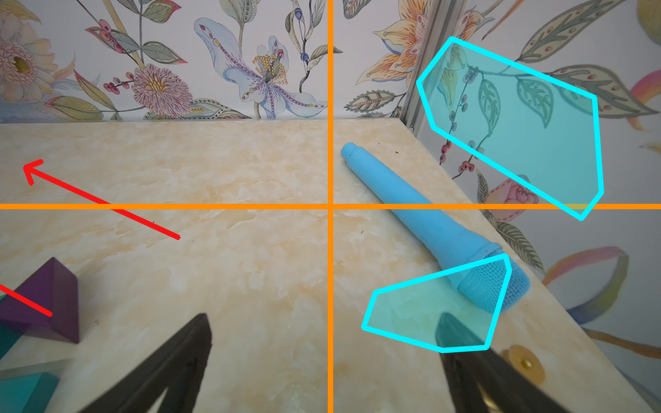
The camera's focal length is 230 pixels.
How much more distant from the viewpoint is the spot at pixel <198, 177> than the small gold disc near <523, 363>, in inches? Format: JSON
{"value_in": 5.3}

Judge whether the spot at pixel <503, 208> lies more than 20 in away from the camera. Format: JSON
{"value": false}

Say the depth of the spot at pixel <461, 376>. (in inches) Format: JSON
{"value_in": 3.2}

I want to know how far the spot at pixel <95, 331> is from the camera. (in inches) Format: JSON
{"value_in": 6.5}

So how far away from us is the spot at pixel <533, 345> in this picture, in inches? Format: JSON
{"value_in": 7.2}

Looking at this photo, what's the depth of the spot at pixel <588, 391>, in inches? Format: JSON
{"value_in": 6.4}

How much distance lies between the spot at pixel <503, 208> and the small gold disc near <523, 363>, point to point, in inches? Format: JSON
{"value_in": 8.4}

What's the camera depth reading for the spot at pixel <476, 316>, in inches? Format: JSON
{"value_in": 7.7}

